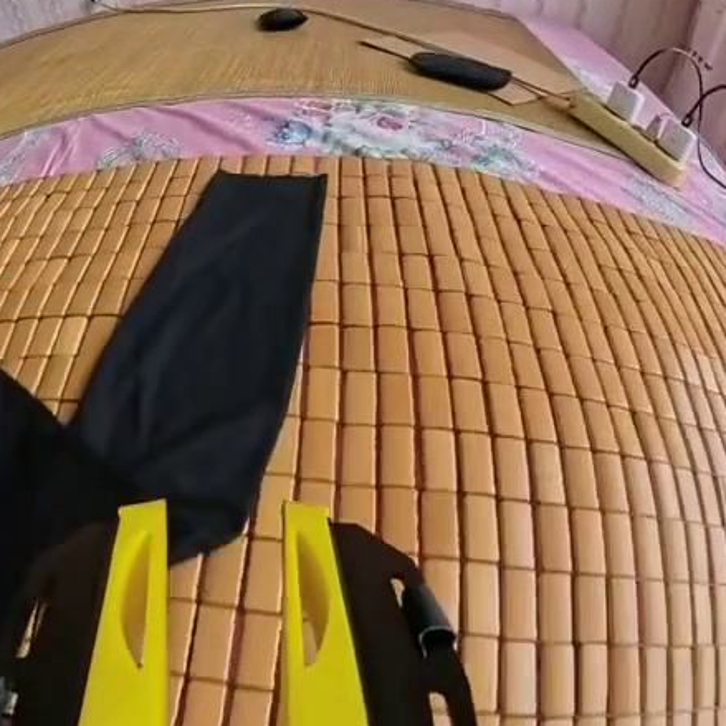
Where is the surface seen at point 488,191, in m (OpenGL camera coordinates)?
(0.138, 0.185, -0.499)

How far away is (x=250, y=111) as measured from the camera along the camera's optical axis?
57.5 centimetres

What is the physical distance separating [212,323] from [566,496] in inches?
10.62

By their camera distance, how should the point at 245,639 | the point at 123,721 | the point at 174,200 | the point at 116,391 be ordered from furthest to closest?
the point at 174,200
the point at 116,391
the point at 245,639
the point at 123,721

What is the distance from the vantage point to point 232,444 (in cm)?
27.6

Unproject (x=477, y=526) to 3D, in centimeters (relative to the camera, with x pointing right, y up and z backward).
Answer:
(7.1, -9.2, -26.7)

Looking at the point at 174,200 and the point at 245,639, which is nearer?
the point at 245,639

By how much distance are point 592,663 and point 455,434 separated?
0.165 metres

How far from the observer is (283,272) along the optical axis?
375mm

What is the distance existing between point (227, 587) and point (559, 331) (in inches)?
12.57

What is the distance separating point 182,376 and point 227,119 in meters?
0.414

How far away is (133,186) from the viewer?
1.486 ft

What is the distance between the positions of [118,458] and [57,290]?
0.191 m

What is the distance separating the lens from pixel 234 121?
0.556m

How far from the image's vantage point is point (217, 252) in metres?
0.381

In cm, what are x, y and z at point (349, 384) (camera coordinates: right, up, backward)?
(-0.9, -1.4, -31.7)

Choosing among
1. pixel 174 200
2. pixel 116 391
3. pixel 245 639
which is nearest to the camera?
pixel 245 639

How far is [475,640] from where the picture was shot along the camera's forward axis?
0.226m

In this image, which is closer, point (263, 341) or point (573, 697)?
point (573, 697)

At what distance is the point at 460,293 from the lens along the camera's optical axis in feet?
1.270

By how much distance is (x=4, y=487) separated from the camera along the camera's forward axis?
23.2 cm

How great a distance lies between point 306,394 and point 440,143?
1.332 ft
